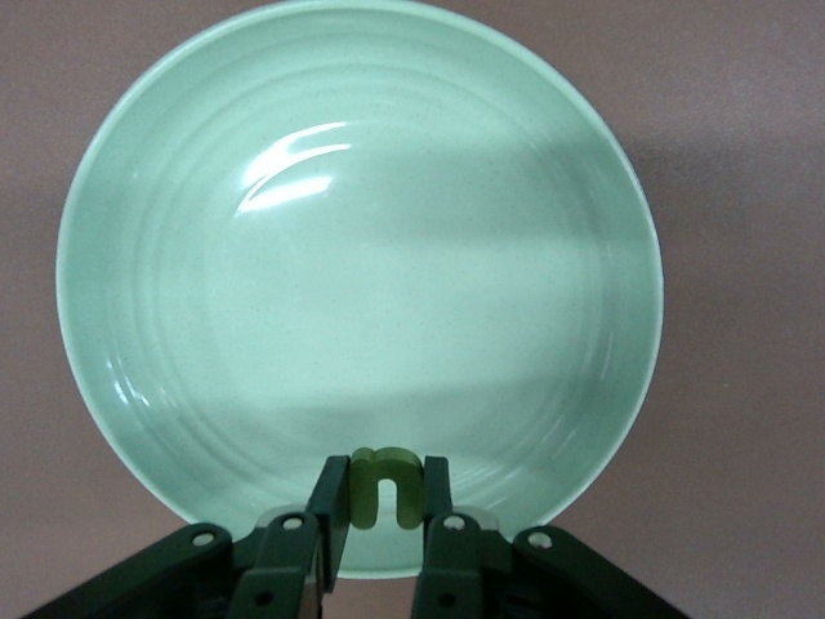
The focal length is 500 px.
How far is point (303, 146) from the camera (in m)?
0.171
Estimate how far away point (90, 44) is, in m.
0.167
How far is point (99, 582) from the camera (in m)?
0.096
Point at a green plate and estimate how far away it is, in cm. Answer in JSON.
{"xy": [353, 228], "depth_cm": 17.9}
